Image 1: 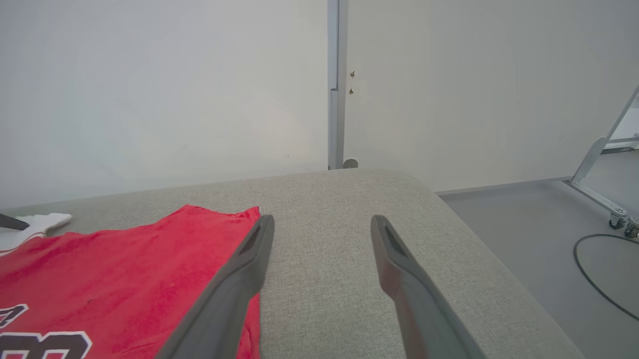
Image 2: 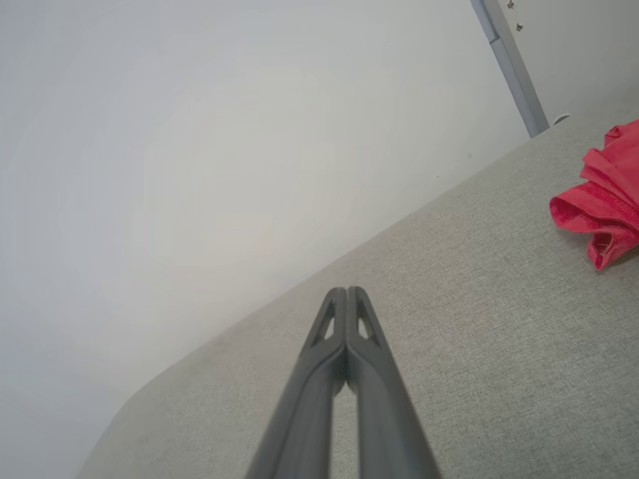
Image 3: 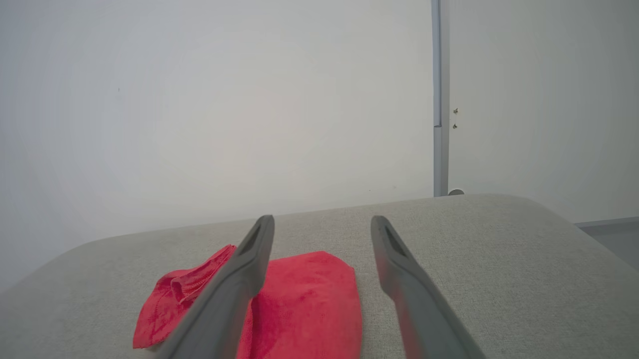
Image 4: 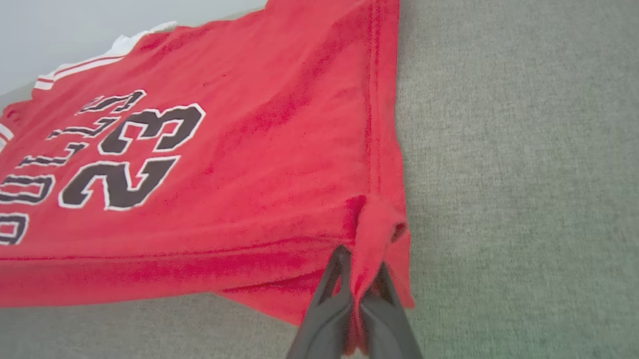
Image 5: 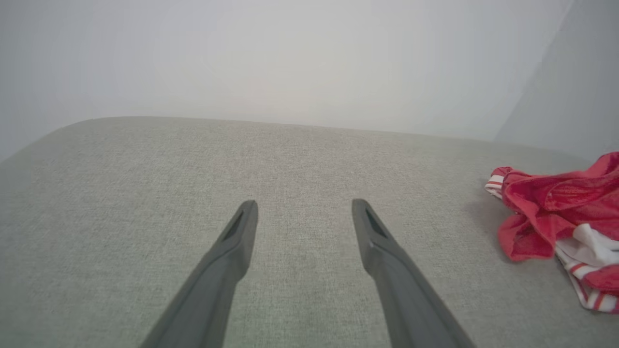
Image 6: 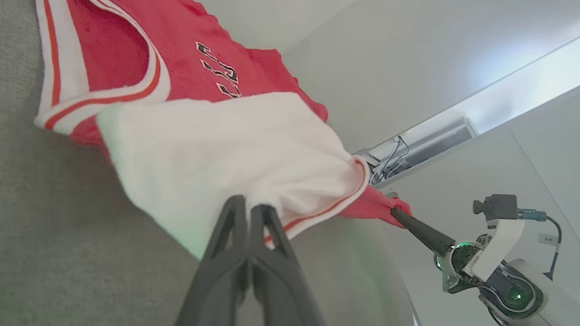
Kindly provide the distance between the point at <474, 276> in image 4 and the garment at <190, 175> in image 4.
approximately 16.9 centimeters
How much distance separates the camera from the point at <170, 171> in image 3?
approximately 71.0 centimeters
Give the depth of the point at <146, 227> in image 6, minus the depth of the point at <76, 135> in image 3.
-51.2 centimeters
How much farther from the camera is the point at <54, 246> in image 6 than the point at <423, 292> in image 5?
7.6 centimeters
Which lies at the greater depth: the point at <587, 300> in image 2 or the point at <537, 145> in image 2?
the point at <537, 145> in image 2
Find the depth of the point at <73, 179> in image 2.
approximately 56.0 centimeters
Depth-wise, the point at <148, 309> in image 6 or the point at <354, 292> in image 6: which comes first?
the point at <148, 309> in image 6
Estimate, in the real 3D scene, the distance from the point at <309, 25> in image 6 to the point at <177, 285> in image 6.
approximately 63.2 centimeters
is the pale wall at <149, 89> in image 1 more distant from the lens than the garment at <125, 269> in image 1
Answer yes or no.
yes
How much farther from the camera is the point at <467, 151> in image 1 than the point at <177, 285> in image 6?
55.5 centimeters
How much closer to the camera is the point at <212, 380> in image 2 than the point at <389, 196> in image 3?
22.7 centimeters
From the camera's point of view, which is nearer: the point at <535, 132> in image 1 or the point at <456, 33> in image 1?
the point at <456, 33> in image 1
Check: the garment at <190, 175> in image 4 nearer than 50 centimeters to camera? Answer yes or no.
yes
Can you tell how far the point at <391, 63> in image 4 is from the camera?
approximately 21.4 centimeters
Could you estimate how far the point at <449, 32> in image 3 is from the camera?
approximately 53.4 centimeters
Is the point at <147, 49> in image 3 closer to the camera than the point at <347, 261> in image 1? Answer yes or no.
no
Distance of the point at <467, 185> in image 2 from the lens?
approximately 39.6 centimeters
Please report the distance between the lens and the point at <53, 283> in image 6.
approximately 13.1 centimeters
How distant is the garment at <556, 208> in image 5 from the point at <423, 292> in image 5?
approximately 25.1 centimeters
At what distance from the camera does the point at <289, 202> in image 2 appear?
approximately 58.7 centimeters
